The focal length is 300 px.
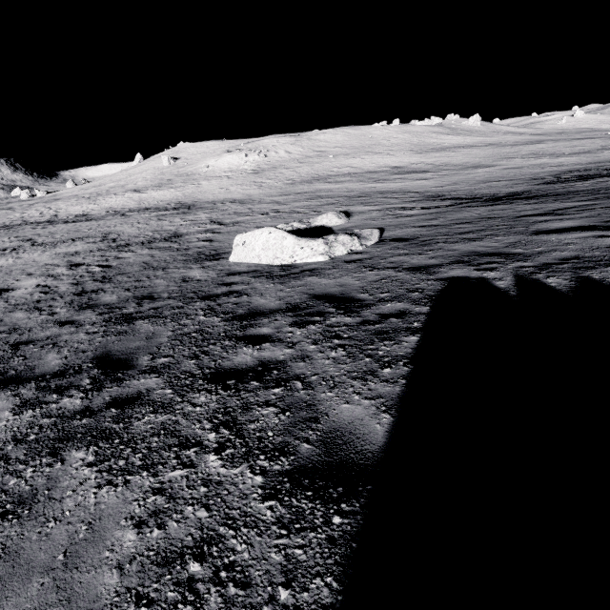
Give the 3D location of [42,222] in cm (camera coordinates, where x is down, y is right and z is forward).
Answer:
(-923, -2941, 3416)

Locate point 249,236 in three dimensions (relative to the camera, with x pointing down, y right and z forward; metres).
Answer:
(-2.49, -2.04, 11.14)

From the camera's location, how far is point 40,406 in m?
4.21

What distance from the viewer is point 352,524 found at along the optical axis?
204 cm

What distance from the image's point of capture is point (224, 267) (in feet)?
36.1

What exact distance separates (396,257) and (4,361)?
906 cm

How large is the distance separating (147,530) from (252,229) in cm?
1683

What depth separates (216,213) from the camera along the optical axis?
25719mm

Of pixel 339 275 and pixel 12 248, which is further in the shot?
pixel 12 248

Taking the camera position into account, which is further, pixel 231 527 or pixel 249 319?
pixel 249 319

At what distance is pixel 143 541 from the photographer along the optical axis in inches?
85.7

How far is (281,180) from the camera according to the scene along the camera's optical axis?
42.2 m

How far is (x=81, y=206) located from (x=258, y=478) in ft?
177

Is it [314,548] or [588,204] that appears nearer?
[314,548]

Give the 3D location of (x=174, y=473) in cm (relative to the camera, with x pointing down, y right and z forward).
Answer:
(150, -116, 271)

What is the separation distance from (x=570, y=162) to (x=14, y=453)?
42260mm

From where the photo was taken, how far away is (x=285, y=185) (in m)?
39.1

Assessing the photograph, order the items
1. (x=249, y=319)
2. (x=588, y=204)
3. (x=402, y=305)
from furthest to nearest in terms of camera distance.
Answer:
(x=588, y=204)
(x=249, y=319)
(x=402, y=305)

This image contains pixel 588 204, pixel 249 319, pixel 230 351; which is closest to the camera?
pixel 230 351

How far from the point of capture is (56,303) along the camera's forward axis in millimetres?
9727

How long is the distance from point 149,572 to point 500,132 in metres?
92.4

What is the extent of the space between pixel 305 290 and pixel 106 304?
6.04m

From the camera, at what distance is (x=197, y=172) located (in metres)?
55.6
